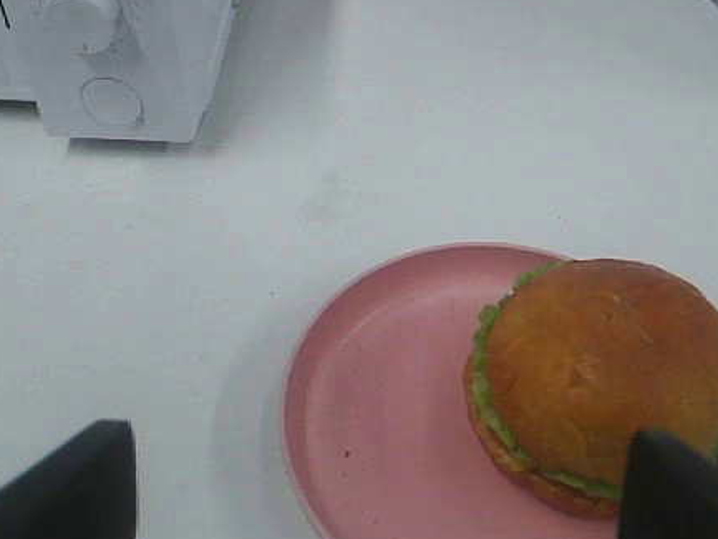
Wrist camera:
For this photo, is point 314,500 or point 670,148 closer to the camera?
Answer: Point 314,500
Straight-line distance, point 186,156 to point 314,500?
Answer: 26.2cm
What's the distance from my viewpoint to point 80,521?
Answer: 9.2cm
